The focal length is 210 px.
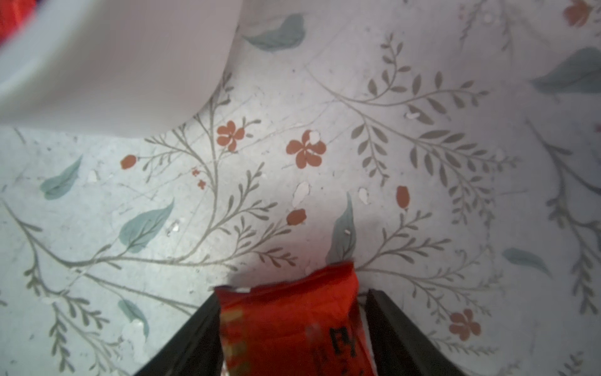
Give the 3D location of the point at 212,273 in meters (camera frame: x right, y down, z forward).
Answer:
(-0.041, 0.039, 0.100)

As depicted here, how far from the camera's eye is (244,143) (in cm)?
9.8

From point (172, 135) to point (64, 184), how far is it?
0.06 metres

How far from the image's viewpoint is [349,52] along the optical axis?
9.5 cm

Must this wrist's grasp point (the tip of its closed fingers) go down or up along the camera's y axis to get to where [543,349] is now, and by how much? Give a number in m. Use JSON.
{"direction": "down", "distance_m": 0.020}

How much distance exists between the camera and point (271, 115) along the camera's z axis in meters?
0.10

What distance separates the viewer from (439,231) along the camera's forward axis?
96 mm

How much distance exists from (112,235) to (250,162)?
75mm

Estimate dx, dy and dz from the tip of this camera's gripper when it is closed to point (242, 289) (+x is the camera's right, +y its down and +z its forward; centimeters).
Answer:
(-2.7, -0.4, 0.5)

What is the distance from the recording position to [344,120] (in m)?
0.10

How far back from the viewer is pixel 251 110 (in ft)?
0.32

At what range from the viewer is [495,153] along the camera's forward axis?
94 mm

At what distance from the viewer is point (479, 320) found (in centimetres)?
9.7

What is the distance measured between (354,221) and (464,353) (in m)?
0.08

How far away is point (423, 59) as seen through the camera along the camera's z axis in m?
0.09

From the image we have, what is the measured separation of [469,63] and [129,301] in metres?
0.19

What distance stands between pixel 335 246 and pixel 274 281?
0.03 m

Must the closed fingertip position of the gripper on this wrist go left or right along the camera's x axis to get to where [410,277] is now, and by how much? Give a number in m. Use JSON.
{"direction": "right", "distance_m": 0.051}

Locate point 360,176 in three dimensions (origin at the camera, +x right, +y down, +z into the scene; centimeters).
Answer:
(2.8, -0.3, 9.7)

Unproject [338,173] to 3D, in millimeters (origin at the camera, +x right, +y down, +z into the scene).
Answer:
(18, -5, 97)

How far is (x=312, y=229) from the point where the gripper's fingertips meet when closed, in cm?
3.2

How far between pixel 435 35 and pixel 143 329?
0.19 metres
